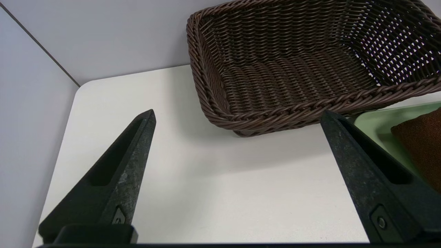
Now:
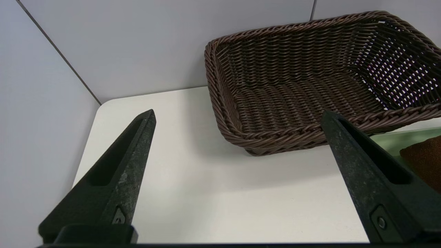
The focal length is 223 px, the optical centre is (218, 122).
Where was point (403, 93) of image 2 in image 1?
[397, 68]
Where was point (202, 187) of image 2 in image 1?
[189, 170]
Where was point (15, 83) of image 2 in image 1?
out of view
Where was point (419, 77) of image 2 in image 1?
[414, 50]
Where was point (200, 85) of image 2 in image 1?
[184, 64]
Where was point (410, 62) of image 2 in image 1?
[406, 33]
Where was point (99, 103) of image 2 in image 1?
[77, 85]
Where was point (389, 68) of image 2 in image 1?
[384, 41]
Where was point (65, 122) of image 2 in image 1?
[39, 106]
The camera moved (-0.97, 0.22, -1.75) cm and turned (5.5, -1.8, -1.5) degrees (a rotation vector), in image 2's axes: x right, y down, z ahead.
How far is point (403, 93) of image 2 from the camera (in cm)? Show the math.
In image 1: (397, 68)
Lens distortion: small
Without the rotation = (397, 68) rotated by (-5.5, 1.8, 1.5) degrees = (407, 94)
Shift in x = 407 − 403 = 4 px, too small to triangulate
Depth by eye ≈ 31.8 cm
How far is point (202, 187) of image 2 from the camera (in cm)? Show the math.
In image 1: (189, 170)
Lens distortion: small
Without the rotation = (189, 170) rotated by (-5.5, 1.8, 1.5) degrees = (194, 192)
Shift in x = 194 − 202 = -8 px, too small to triangulate
Depth by eye ≈ 31.2 cm
